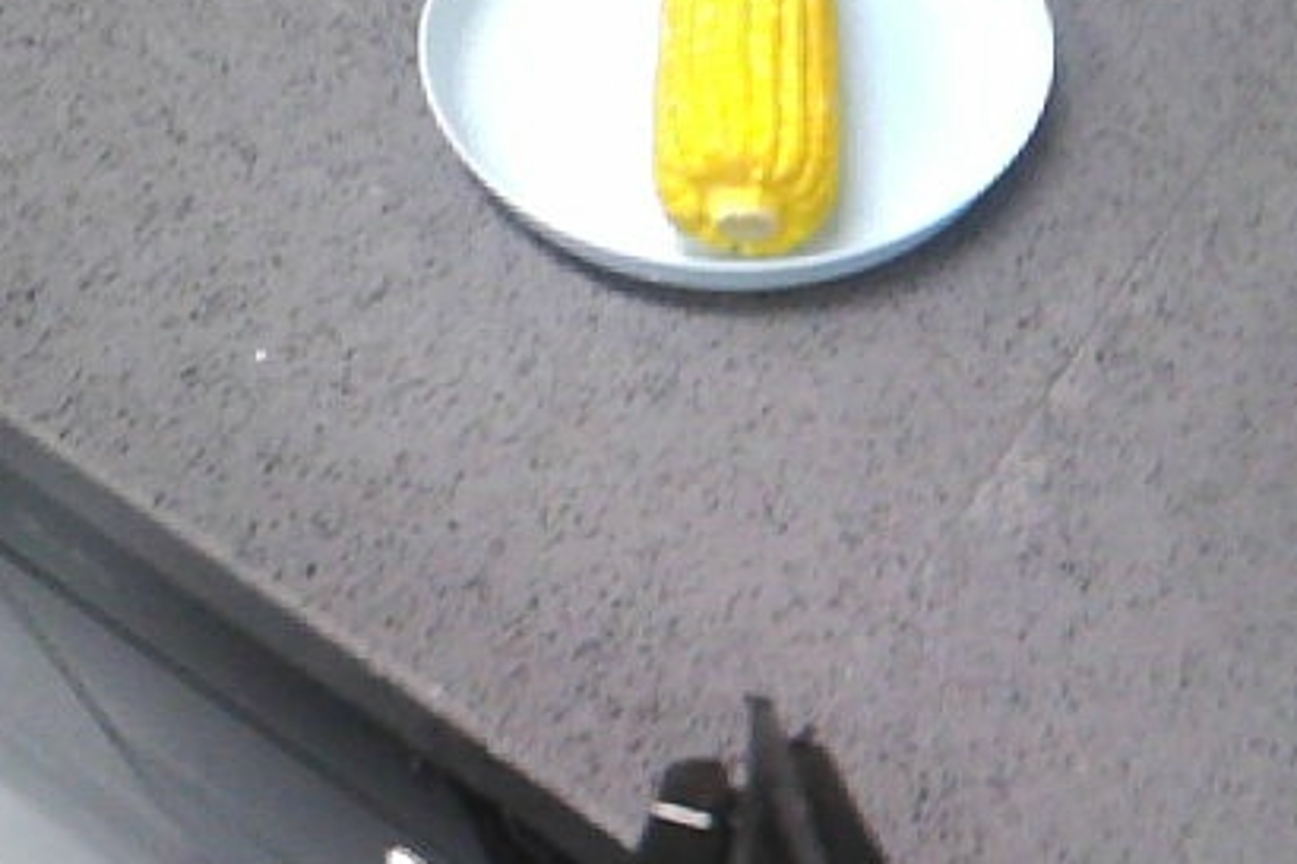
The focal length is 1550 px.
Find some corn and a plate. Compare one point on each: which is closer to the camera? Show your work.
Corn: pixel (748, 11), depth ≈ 41.8 cm
Plate: pixel (548, 42), depth ≈ 47.6 cm
Compare the depths: 41.8 < 47.6
Closer: corn
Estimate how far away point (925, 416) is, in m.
0.40
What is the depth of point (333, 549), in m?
0.38
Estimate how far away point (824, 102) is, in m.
0.41
